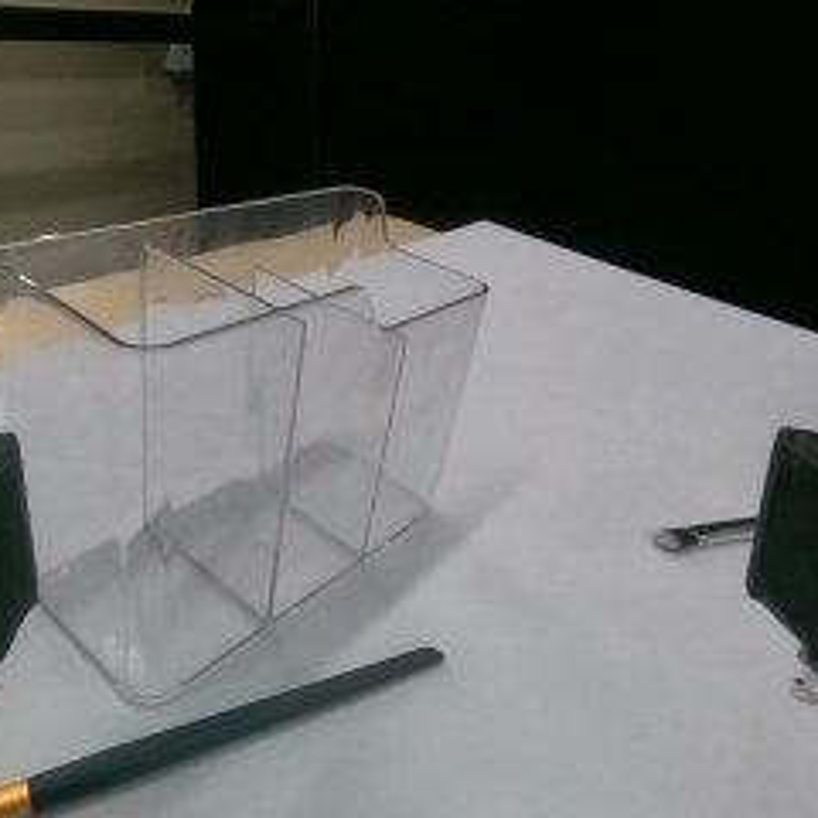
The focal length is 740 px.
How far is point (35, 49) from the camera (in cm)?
138.3
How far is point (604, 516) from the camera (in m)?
0.274
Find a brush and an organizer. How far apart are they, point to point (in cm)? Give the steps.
Brush: at (247, 724), depth ≈ 18.1 cm
Organizer: at (247, 424), depth ≈ 16.1 cm
Offset in the image plane ≈ 7.4 cm
Depth offset = 18.1 - 16.1 = 2.0 cm
Total distance = sqrt(offset in the image plane^2 + depth offset^2) = sqrt(7.4^2 + 2.0^2) = 7.7 cm
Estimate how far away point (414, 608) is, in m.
0.224
